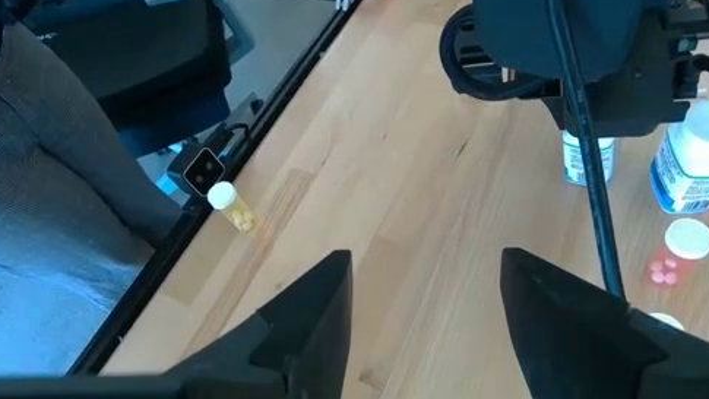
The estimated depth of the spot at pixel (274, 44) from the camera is 198.4 centimetres.
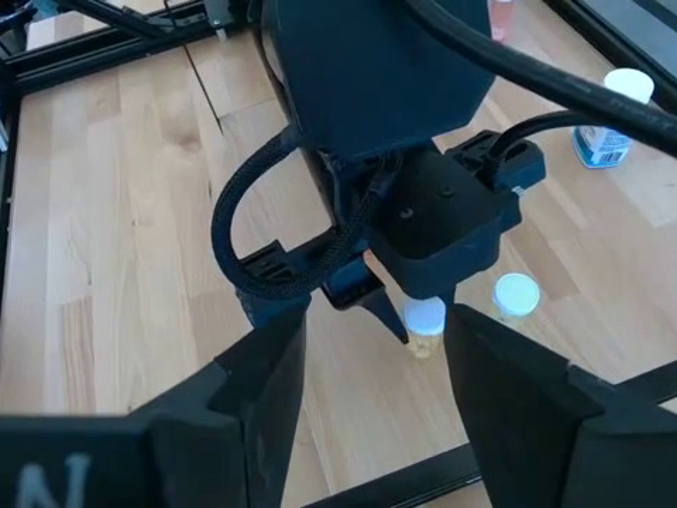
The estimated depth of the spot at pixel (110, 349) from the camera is 41.4 centimetres.
